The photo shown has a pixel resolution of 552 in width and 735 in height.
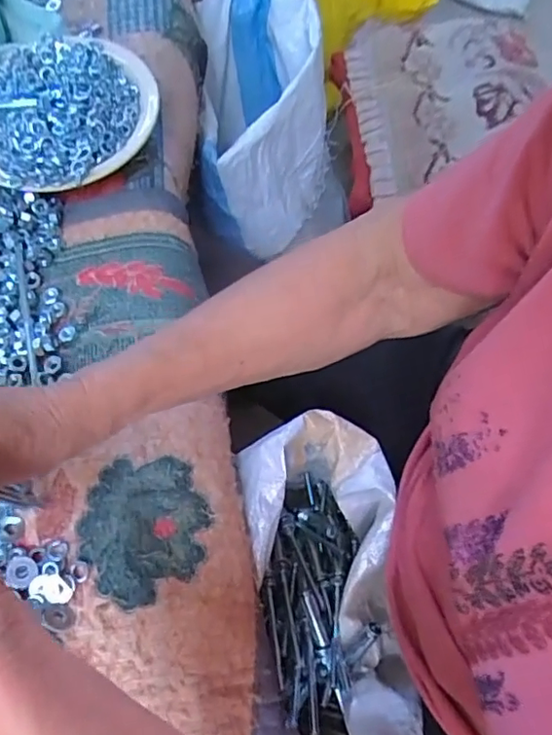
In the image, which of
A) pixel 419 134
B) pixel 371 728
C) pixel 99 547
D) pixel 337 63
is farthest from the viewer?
pixel 337 63

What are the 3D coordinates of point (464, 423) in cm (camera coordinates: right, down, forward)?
(10.1, 3.1, 32.0)

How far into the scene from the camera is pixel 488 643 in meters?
0.287

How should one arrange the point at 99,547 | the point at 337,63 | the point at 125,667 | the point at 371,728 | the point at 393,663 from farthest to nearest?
the point at 337,63 > the point at 393,663 > the point at 371,728 > the point at 99,547 > the point at 125,667

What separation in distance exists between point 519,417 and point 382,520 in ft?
0.645

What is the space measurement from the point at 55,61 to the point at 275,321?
1.118 feet

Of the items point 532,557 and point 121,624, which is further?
point 121,624

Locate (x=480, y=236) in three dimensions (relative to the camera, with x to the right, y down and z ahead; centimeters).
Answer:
(9.9, -6.3, 29.6)

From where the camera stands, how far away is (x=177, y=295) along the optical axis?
1.514ft

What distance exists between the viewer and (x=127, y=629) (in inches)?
13.20

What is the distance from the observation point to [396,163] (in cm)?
80.6

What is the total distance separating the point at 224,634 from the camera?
0.351 metres

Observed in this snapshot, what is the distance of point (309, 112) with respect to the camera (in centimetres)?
73.5

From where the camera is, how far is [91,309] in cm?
44.9

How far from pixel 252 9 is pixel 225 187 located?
1.094ft

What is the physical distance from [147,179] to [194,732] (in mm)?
430

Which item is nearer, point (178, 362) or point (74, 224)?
point (178, 362)

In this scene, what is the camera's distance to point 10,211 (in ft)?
1.553

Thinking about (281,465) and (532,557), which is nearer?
(532,557)

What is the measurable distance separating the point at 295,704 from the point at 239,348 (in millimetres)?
287

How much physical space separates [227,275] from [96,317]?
452 mm

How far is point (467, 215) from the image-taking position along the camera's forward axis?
302 mm

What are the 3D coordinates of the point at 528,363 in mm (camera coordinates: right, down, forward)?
(116, -1, 278)
